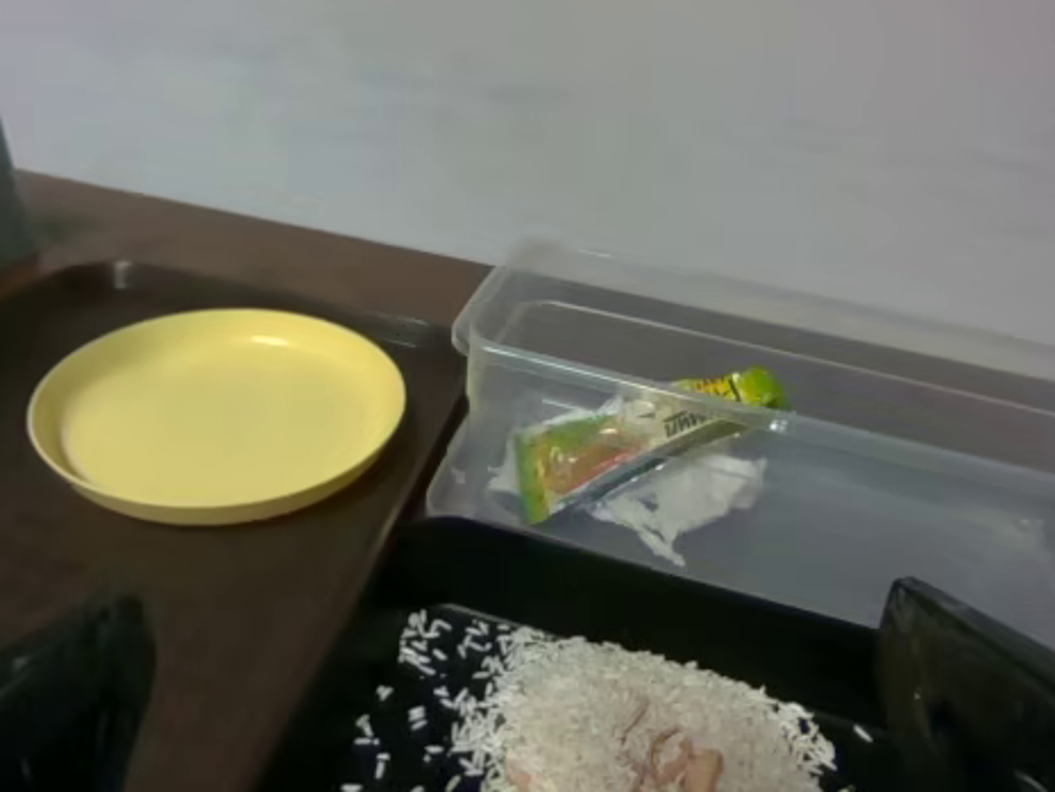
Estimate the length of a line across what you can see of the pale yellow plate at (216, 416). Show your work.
True span: about 18.1 cm
Edges: (28, 416), (400, 416)
Apparent span = 400 - 28 = 372 px
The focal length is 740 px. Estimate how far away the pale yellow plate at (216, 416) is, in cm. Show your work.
Depth = focal length * true span / apparent span = 740 * 18.1 / 372 = 36.0 cm
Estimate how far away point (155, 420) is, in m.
0.39
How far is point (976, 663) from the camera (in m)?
0.07
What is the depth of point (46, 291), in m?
0.49
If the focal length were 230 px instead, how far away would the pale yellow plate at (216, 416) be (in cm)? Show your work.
Depth = focal length * true span / apparent span = 230 * 18.1 / 372 = 11.2 cm
